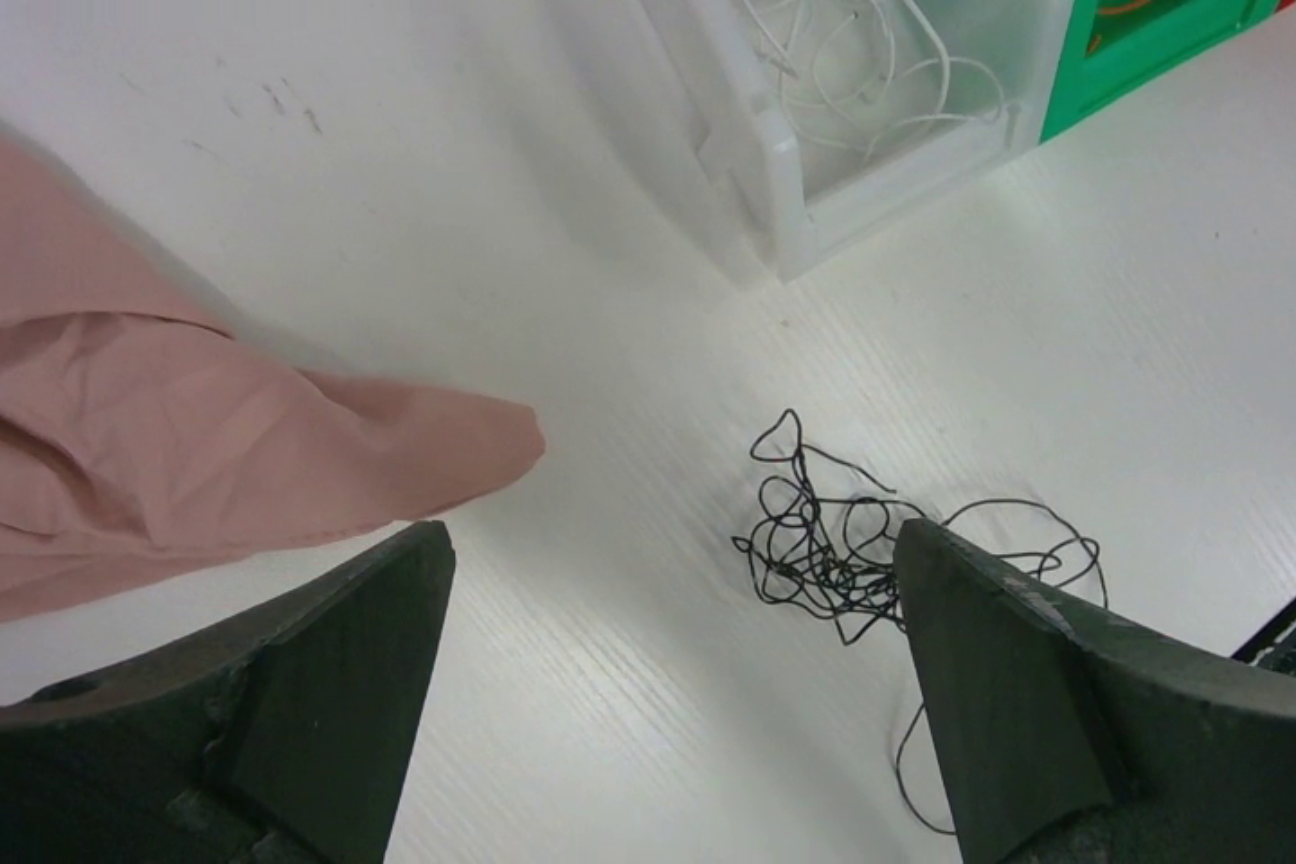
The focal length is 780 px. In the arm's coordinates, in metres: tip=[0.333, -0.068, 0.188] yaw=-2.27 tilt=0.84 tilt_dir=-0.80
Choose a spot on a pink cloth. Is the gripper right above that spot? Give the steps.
Pink cloth: at (132, 454)
Spot straight below the gripper: (628, 461)
Gap right in the picture: about -0.170 m
Gap up in the picture: about 0.008 m
Picture right, in the arm's axes = (cos(yaw), sin(yaw)) = (cos(-2.27), sin(-2.27)) = (-0.644, -0.765)
Picture up, in the arm's axes = (-sin(yaw), cos(yaw)) = (0.765, -0.644)
Move = gap right * picture right + gap up * picture up = -0.170 * (-0.644, -0.765) + 0.008 * (0.765, -0.644) = (0.116, 0.125) m
Target = tip + move = (0.333, -0.068) + (0.116, 0.125) = (0.449, 0.057) m
Length of the move = sqrt(0.116^2 + 0.125^2) = 0.171 m
Lined up (within 0.02 m)? 0.171 >= 0.02, so no
